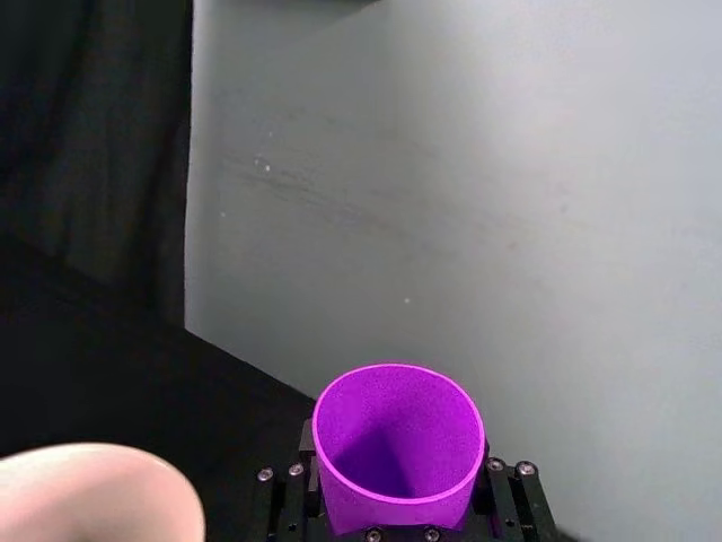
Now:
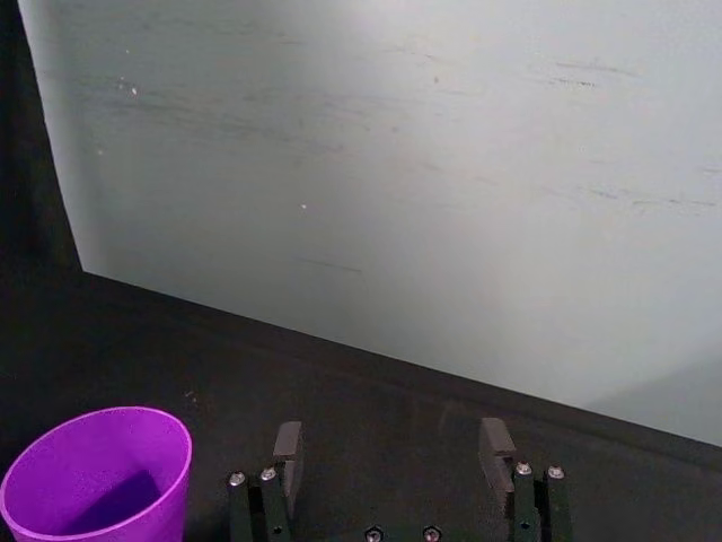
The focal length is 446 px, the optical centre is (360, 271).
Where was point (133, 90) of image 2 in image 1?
[267, 167]
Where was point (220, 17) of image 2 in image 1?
[362, 120]
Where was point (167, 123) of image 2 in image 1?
[291, 201]
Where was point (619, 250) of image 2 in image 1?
out of view
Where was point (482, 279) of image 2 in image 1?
[579, 407]
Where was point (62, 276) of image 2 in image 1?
[196, 347]
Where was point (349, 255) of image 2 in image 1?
[443, 355]
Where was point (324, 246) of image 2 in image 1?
[419, 342]
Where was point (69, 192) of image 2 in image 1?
[186, 243]
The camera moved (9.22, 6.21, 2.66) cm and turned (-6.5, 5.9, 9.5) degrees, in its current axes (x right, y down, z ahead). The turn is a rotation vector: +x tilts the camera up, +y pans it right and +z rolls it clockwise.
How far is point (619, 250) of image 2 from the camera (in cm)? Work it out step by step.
In image 1: out of view, so can't triangulate
Depth ~ 60.2 cm
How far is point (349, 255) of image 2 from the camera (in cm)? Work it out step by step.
In image 1: (443, 355)
Lens distortion: small
Without the rotation = (443, 355) rotated by (6.5, -5.9, -9.5) degrees = (404, 292)
Shift in x = 404 - 349 = 55 px
Pixels from centre = 404 - 360 = 44 px
Depth = (focal length * move right - pixels from centre * move ahead) / shift = (446 * 9.22 - 44 * 2.66) / 55 = (4112.12 - 117.04) / 55 = 3995.08 / 55 = 72.6 cm
